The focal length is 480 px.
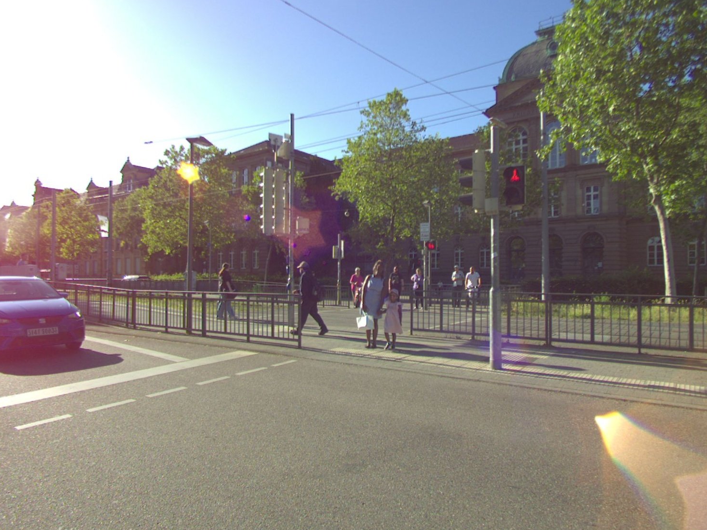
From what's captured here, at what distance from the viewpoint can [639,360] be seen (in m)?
7.72

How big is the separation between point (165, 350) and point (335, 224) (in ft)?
141

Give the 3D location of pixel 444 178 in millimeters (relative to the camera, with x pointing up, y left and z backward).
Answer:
(5758, -6178, -33034)

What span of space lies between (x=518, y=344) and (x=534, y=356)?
56.0 inches

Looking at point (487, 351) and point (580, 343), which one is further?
point (580, 343)

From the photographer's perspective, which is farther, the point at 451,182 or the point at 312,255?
the point at 312,255

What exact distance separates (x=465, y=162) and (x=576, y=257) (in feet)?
142

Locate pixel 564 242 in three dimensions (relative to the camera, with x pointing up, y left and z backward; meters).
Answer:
(2.53, -24.75, -56.99)

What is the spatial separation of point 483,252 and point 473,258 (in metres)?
3.85

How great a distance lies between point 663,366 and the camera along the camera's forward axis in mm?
7102

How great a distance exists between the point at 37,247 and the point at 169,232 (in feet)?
97.1

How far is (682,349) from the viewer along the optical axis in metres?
9.21

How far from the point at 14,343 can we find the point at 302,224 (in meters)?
6.48

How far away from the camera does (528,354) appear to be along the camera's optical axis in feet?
27.3

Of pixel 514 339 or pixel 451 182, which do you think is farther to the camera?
pixel 451 182

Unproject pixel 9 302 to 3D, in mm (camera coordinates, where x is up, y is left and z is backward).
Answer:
(-757, 7232, -9829)

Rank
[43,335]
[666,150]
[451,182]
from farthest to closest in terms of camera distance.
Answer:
[451,182] > [666,150] > [43,335]

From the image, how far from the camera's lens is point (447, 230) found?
34.1 meters

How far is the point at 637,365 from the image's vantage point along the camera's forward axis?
7231 millimetres

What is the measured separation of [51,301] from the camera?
9.38m

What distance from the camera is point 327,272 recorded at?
171 ft

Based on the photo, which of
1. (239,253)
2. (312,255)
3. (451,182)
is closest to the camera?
(451,182)

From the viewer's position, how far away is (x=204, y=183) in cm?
4679
